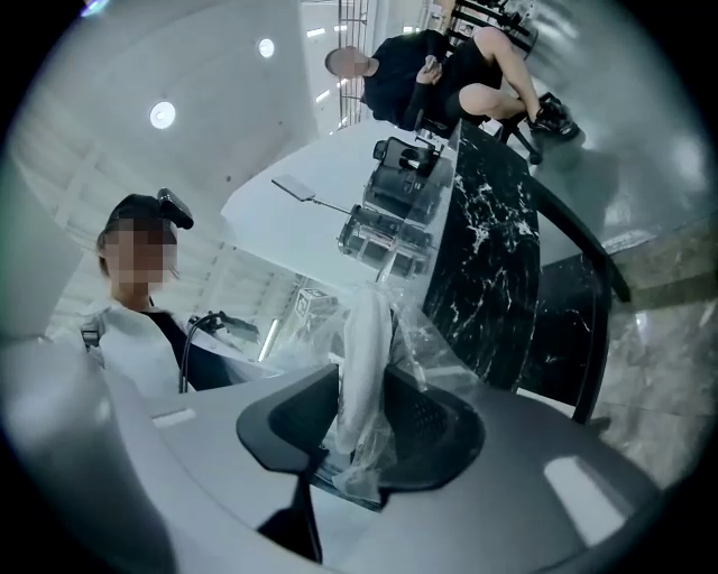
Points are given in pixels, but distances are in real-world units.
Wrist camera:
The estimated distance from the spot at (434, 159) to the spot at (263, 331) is 4.79 m.
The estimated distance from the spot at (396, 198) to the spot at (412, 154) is 0.81 m.
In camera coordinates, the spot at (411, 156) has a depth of 2.01 m.
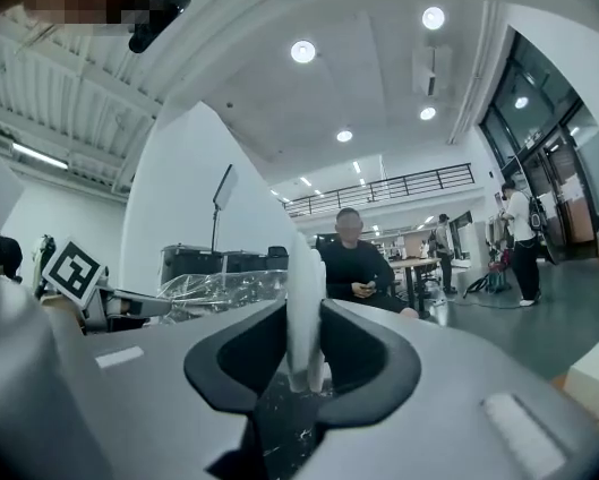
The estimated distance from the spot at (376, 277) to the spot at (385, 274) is 0.09 m.
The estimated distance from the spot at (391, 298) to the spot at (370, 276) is 0.21 m.
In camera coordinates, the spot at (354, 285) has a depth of 1.08 m.
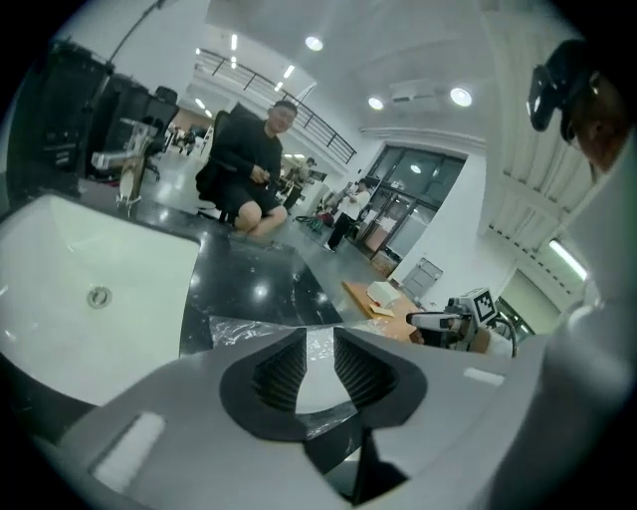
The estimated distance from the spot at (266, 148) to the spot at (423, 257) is 3.86 m.
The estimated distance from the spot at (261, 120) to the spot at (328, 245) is 2.60 m.
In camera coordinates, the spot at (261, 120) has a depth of 0.82 m.
